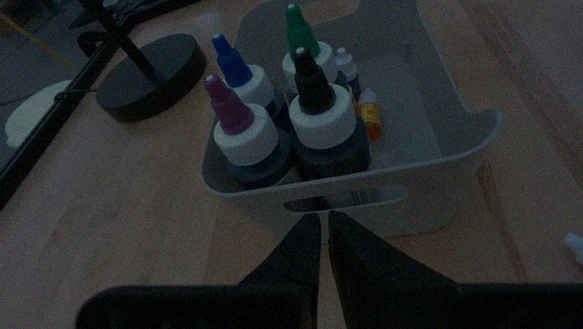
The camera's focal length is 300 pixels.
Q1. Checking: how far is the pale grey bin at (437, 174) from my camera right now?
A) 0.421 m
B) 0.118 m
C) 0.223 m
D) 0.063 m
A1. B

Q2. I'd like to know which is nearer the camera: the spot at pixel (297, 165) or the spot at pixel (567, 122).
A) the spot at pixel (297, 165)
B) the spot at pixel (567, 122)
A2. A

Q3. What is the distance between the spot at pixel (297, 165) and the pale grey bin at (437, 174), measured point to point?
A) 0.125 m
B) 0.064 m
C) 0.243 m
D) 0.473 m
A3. B

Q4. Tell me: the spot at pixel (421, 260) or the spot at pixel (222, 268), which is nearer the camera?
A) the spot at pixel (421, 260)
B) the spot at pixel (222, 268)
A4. A

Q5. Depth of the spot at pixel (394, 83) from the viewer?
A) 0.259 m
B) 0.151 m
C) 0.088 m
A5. A

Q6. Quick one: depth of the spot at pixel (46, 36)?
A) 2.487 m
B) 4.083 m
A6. B

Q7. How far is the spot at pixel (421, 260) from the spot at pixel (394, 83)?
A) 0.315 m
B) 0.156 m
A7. B

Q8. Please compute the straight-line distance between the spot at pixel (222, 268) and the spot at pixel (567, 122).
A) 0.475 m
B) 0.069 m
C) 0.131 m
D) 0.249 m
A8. D

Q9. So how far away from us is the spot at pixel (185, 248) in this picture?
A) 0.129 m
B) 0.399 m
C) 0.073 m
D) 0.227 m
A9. D

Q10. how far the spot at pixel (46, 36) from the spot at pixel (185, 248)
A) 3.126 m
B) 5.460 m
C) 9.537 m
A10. B

